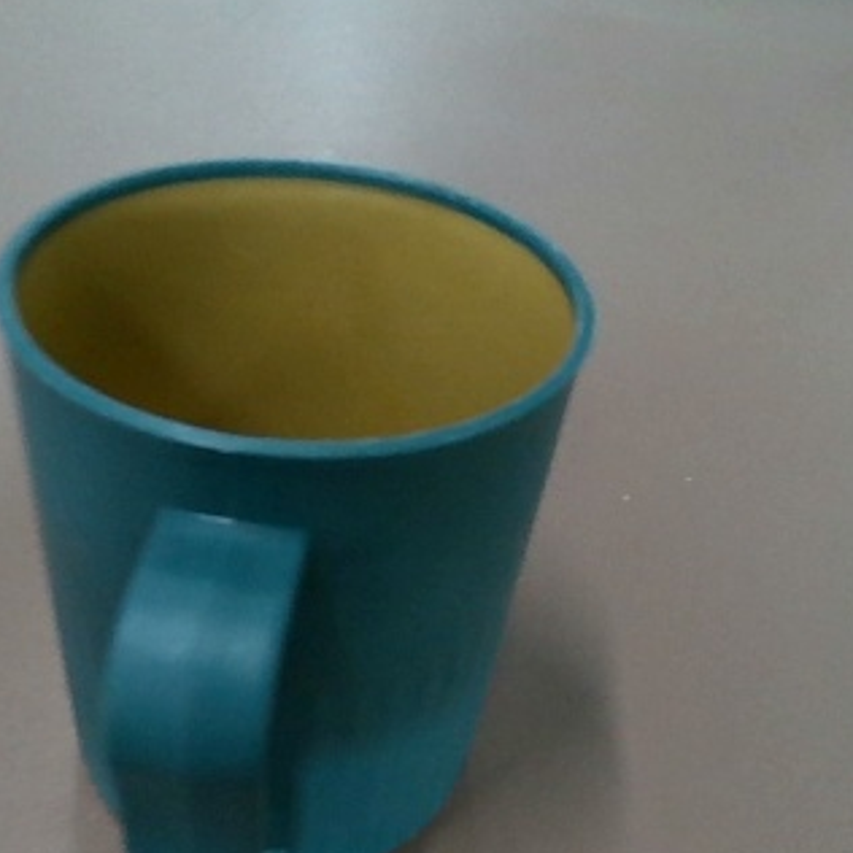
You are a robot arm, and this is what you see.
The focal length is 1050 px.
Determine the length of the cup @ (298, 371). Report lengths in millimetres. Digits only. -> 112
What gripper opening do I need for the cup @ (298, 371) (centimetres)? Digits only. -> 6.7
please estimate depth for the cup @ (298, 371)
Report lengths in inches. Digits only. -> 7.1
